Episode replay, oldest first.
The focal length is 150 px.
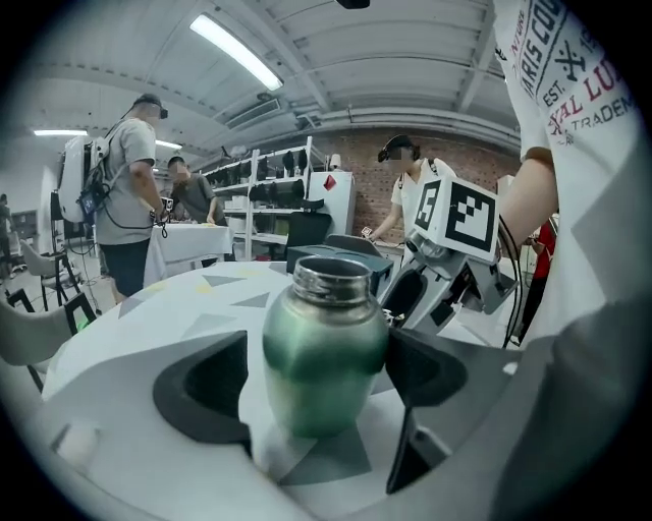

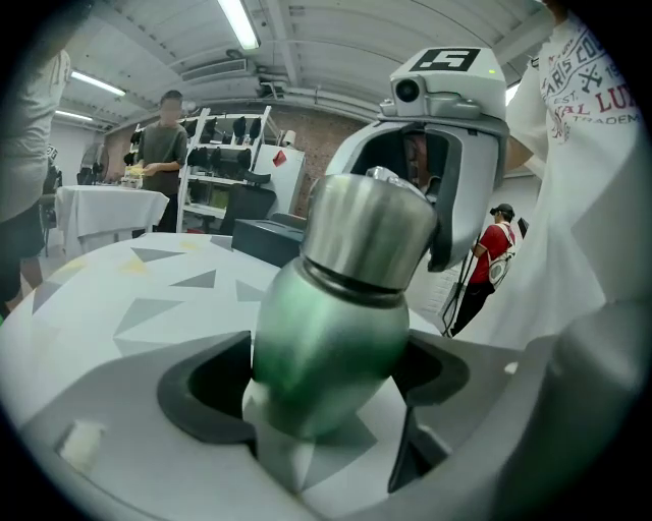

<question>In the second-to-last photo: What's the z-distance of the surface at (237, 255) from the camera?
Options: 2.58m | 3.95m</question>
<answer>2.58m</answer>
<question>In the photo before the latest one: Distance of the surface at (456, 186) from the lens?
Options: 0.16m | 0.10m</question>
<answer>0.10m</answer>
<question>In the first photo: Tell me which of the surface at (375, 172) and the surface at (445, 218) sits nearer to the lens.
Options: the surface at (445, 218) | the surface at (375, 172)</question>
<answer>the surface at (445, 218)</answer>
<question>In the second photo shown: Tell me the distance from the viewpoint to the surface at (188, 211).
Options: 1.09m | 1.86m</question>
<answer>1.86m</answer>
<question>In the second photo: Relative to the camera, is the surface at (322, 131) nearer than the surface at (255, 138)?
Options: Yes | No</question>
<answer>No</answer>
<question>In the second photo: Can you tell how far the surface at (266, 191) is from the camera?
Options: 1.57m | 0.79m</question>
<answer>1.57m</answer>
